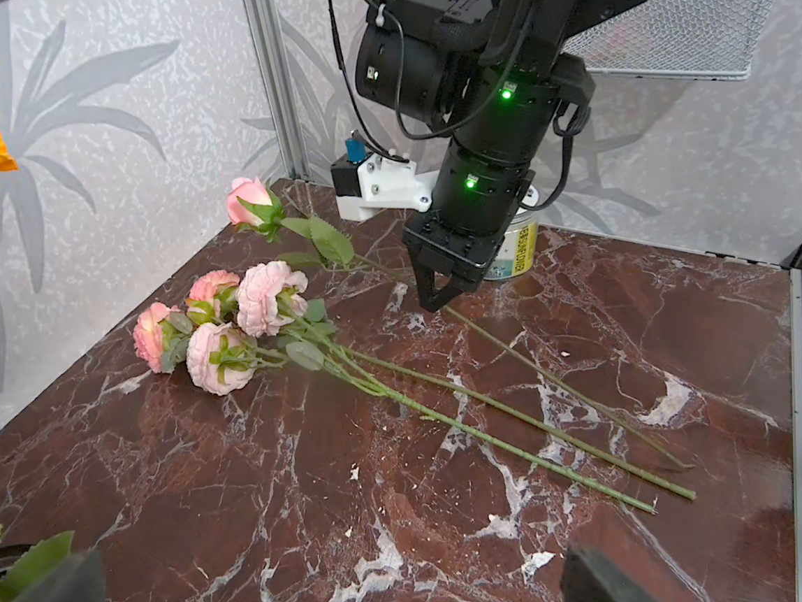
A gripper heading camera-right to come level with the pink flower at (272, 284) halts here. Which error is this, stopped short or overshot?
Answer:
overshot
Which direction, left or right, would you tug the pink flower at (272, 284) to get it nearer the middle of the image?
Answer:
right
